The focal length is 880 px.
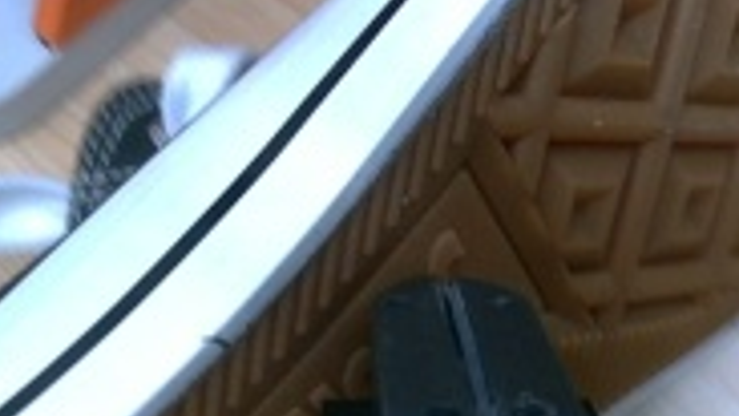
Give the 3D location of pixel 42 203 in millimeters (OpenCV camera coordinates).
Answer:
(-65, -1, 175)

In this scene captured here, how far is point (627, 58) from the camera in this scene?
111 mm

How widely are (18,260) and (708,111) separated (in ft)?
0.438

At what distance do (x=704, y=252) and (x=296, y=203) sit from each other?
0.091 m

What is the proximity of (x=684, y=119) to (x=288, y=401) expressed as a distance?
0.239 feet

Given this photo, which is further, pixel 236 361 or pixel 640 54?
pixel 640 54

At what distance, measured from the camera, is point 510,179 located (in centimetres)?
10.2

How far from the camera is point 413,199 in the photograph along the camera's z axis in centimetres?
9.3

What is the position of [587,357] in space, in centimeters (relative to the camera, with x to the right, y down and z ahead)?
(3.4, 2.4, 13.7)

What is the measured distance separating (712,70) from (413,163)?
2.30 inches

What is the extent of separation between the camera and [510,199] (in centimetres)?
10.4

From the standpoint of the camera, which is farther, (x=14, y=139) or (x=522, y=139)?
(x=14, y=139)

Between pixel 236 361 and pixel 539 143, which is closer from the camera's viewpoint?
pixel 236 361

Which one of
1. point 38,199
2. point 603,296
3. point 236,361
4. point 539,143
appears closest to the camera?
point 236,361

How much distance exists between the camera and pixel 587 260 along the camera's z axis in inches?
4.86

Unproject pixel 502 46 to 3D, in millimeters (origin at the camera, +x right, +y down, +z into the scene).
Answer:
(14, -17, 95)

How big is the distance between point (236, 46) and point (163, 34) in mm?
17

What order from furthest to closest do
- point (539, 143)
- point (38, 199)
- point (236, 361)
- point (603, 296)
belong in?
point (38, 199) → point (603, 296) → point (539, 143) → point (236, 361)

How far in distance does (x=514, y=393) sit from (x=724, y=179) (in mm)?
83

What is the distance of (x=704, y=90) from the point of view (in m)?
0.128

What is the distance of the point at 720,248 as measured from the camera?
153 mm

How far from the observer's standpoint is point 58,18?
18.1 cm

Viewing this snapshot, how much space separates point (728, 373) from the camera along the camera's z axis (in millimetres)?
168
